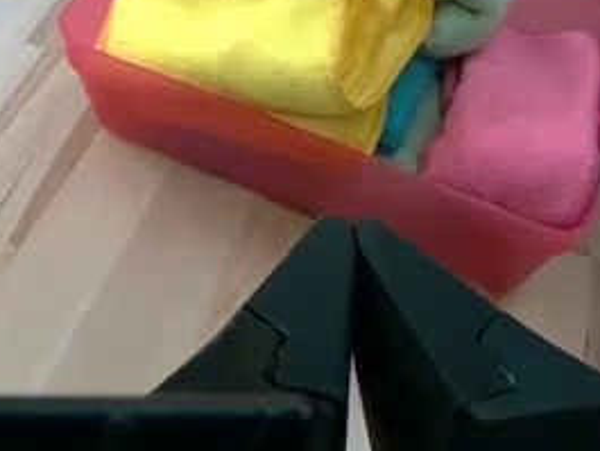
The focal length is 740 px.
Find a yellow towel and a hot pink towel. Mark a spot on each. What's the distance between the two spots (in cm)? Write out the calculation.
Yellow towel: at (268, 14), depth ≈ 32.1 cm
Hot pink towel: at (512, 152), depth ≈ 31.9 cm
Difference in the image plane ≈ 12.2 cm
Depth difference = 32.1 - 31.9 = 0.2 cm
Total distance = √(difference in the image plane² + depth difference²) = √(12.2² + 0.2²) = 12.2 cm
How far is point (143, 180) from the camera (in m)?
0.366
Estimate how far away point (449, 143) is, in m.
0.329
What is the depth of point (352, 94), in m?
0.296
